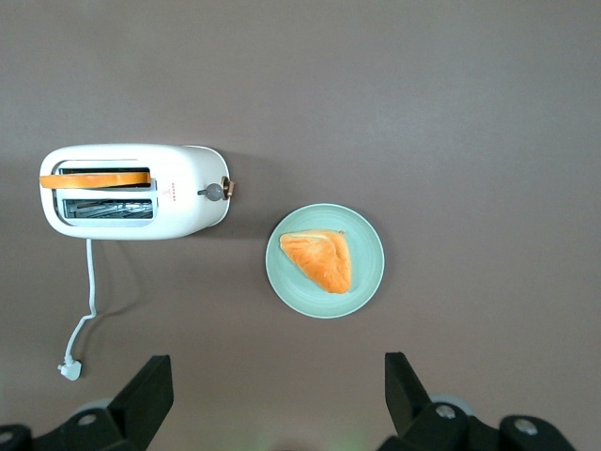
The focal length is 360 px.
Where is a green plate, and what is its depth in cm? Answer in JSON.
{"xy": [283, 272], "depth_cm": 63.5}
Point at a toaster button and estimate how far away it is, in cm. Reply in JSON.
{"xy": [216, 191], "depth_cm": 49.4}
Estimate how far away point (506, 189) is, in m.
0.588
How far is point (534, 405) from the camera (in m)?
0.640
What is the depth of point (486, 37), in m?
0.554
